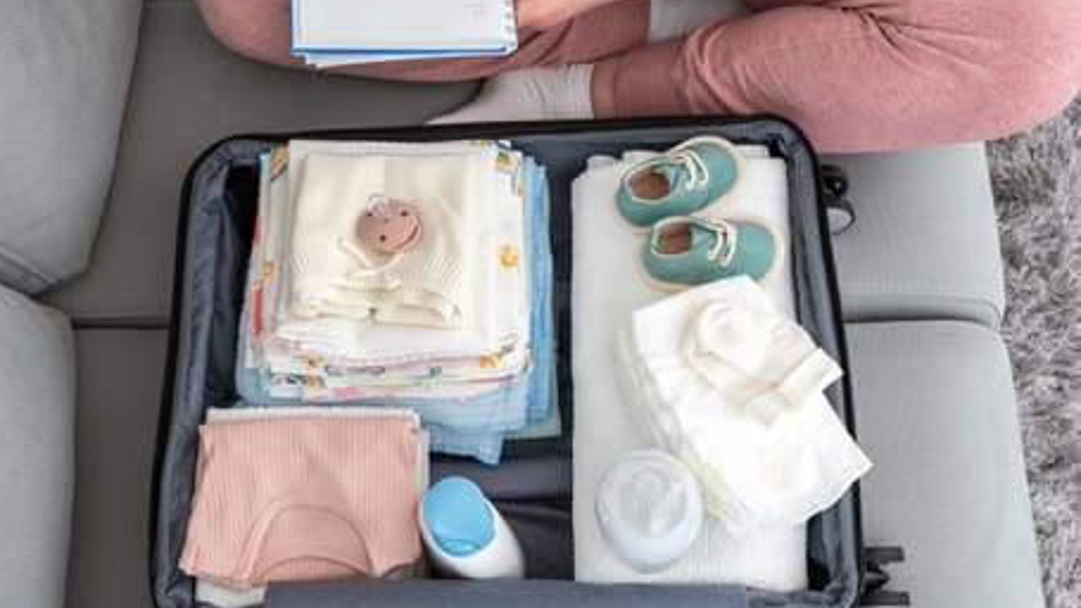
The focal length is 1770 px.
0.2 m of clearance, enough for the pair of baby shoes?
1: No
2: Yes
2
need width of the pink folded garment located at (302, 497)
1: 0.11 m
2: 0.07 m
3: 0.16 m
3
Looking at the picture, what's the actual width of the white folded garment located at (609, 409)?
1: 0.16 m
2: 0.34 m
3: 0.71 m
1
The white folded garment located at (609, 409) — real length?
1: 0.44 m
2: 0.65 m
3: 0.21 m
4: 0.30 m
4
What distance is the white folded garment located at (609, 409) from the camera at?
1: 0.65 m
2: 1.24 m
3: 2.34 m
2
